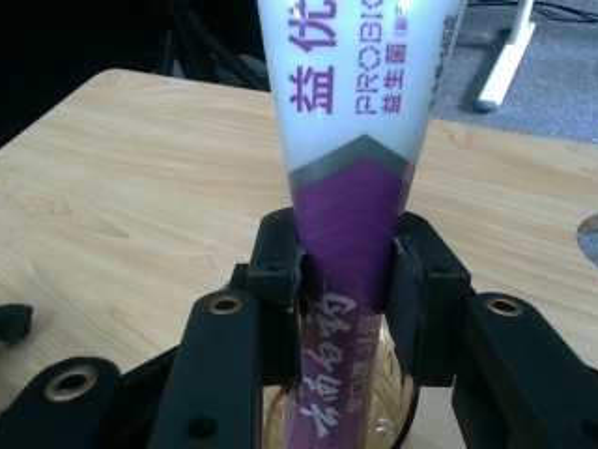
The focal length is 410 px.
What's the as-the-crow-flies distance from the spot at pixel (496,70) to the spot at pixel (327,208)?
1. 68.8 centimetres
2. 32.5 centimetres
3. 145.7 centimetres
3. 145.7 centimetres
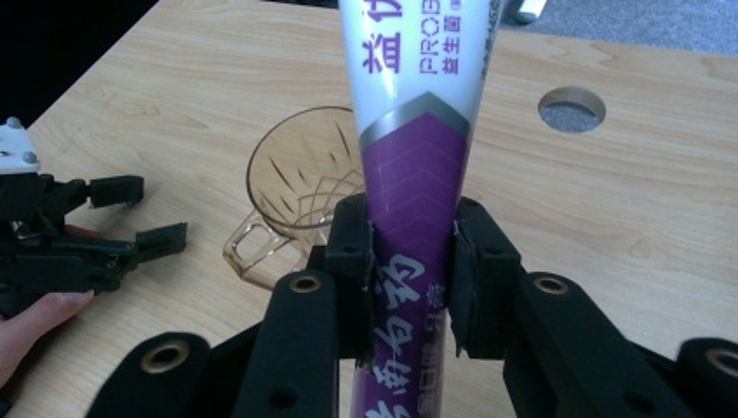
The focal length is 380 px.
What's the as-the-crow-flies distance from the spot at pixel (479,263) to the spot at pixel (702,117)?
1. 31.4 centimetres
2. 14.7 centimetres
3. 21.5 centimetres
1. 31.4 centimetres
